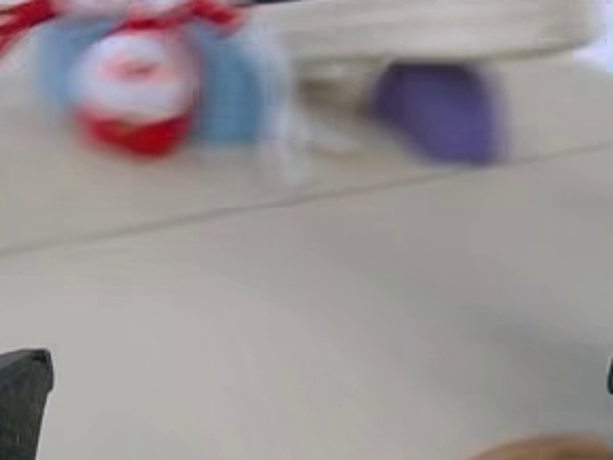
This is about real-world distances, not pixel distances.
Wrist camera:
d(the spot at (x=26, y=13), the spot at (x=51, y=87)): 37 mm
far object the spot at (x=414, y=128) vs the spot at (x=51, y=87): the spot at (x=414, y=128)
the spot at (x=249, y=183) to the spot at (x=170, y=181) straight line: 39 mm
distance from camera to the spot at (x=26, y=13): 419 mm
